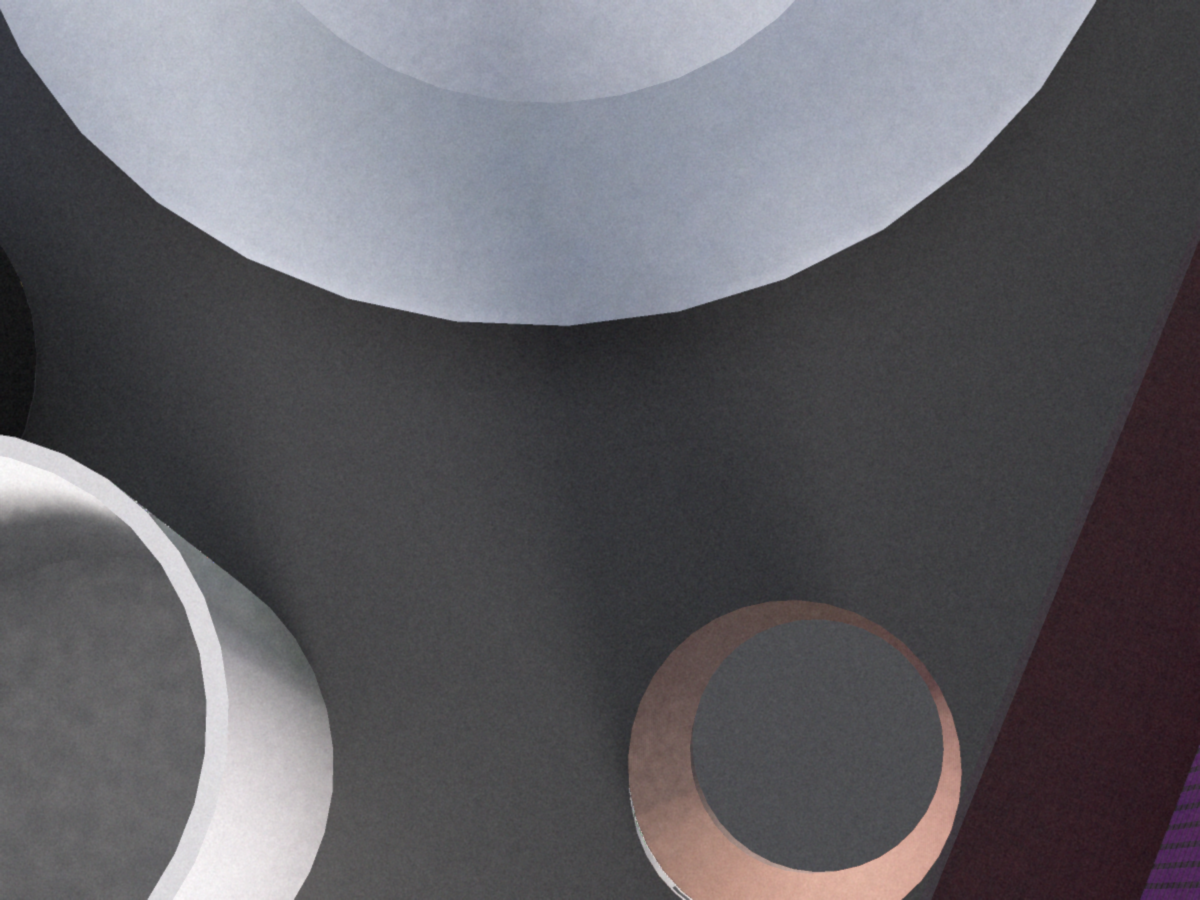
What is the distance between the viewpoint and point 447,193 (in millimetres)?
372

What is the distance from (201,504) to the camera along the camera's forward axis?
1.220 feet

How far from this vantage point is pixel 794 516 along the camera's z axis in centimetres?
36.9

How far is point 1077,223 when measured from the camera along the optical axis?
38.0 centimetres

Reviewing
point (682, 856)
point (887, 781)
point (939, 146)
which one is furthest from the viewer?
point (939, 146)

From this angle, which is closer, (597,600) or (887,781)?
(887,781)

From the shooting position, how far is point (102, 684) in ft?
1.18

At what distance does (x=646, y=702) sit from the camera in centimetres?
27.3

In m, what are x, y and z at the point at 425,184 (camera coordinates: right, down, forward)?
(-0.033, -0.050, 0.373)

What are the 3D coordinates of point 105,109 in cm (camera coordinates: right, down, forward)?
(-9.3, -6.4, 37.0)

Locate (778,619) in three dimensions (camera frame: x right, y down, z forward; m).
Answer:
(0.024, 0.023, 0.268)

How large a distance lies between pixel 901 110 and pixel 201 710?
0.560 feet

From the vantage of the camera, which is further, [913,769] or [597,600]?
[597,600]

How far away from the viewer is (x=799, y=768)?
9.27 inches

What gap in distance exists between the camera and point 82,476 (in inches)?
10.94

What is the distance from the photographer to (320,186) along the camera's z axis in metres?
0.37

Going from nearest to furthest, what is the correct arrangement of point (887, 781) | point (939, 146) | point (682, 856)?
point (887, 781)
point (682, 856)
point (939, 146)

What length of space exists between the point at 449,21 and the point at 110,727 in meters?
0.15

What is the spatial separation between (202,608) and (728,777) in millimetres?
82

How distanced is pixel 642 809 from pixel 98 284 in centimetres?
17.3

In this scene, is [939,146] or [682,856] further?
[939,146]

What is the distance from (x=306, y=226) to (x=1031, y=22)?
14.1 cm

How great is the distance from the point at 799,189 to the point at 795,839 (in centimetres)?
16.4
